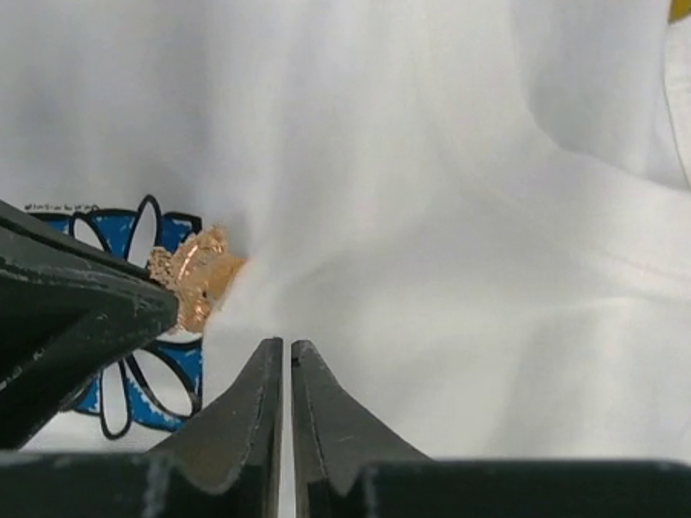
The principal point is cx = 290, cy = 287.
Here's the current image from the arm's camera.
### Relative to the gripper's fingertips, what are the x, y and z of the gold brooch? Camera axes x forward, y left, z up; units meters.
(0.035, 0.027, 0.022)

